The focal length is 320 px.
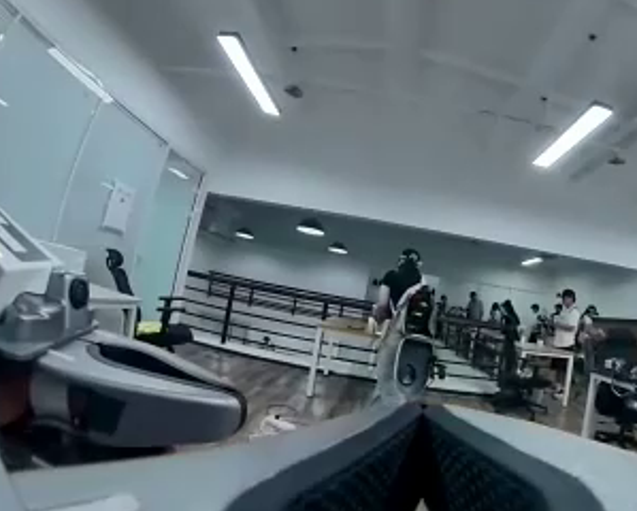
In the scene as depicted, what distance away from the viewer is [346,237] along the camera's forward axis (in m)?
5.140

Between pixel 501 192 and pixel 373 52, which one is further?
pixel 501 192

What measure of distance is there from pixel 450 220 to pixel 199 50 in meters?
3.753

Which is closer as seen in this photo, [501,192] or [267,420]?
[267,420]

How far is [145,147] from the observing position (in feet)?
11.404

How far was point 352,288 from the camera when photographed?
5.069 m

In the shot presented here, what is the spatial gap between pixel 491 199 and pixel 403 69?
2063 mm

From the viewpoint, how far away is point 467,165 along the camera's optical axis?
156.85 inches

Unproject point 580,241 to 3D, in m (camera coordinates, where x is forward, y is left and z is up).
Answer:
(3.533, -3.645, 0.203)

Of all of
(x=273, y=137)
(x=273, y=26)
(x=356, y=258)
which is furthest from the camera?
(x=356, y=258)

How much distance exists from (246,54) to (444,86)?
7.098 feet

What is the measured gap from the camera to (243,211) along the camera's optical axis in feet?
18.089

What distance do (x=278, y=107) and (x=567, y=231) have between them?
162.11 inches

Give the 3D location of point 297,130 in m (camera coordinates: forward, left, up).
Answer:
(4.529, 0.352, 1.752)

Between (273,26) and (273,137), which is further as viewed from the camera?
(273,137)

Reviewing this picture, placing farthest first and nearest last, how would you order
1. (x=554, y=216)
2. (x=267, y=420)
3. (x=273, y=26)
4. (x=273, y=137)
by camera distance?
(x=273, y=137)
(x=554, y=216)
(x=273, y=26)
(x=267, y=420)

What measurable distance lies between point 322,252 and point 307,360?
5.580 feet

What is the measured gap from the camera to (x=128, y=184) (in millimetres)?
3382

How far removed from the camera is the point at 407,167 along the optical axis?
13.639ft

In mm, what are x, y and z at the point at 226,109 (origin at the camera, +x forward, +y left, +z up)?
(4539, 1377, 2042)

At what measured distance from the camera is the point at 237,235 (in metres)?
5.482

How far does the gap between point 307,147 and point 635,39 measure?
401.4 centimetres

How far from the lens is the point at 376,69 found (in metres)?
3.384
